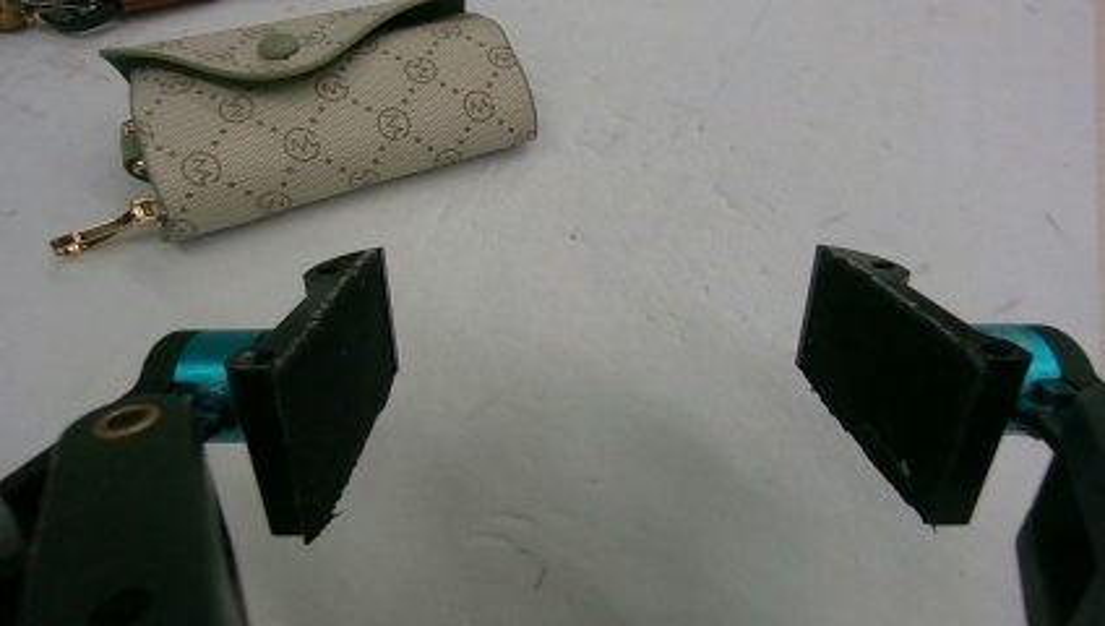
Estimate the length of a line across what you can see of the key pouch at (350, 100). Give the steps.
Physical size ≈ 10.7 cm
Endpoints: (126, 149), (518, 64)
Apparent size = √((518 − 126)² + (149 − 64)²) = 401 px
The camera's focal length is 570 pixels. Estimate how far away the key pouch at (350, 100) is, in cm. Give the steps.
Depth = focal length × physical size / apparent size = 570 × 10.7 / 401 = 15.2 cm
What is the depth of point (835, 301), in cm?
9.5
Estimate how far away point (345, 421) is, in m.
0.082
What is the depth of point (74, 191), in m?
0.161
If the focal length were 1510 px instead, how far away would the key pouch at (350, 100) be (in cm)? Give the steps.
Depth = focal length × physical size / apparent size = 1510 × 10.7 / 401 = 40.3 cm
